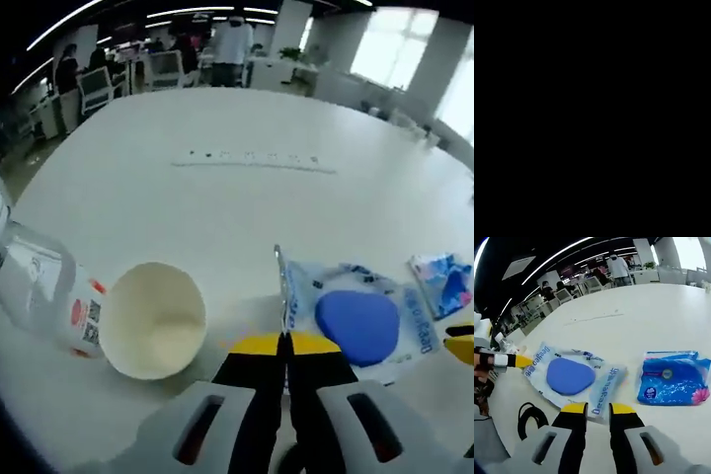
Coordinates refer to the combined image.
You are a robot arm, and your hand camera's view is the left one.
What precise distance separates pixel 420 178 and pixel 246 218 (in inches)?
20.98

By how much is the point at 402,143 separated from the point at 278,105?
50.5 centimetres

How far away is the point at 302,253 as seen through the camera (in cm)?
23.3

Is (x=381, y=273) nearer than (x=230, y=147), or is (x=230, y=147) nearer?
(x=381, y=273)

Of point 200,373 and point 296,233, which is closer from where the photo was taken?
point 200,373

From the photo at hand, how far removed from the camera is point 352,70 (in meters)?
2.626

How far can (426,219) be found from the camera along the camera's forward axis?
295mm

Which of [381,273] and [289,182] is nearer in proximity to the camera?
[381,273]

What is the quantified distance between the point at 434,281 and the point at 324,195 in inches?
8.38

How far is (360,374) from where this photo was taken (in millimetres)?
133

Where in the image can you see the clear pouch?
(305, 289)

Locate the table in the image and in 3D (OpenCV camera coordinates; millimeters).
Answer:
(238, 207), at (2, -38, 272)

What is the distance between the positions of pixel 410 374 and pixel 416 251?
0.654ft

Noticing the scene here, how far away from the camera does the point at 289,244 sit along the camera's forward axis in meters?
0.240

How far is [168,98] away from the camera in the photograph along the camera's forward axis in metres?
0.582

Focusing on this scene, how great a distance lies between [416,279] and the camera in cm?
21.2

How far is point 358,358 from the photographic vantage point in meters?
0.136

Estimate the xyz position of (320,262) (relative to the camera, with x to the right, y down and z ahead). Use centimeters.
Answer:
(9.5, 2.9, 22.6)

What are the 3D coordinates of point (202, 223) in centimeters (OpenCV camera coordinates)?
(-4.3, -1.6, 25.3)
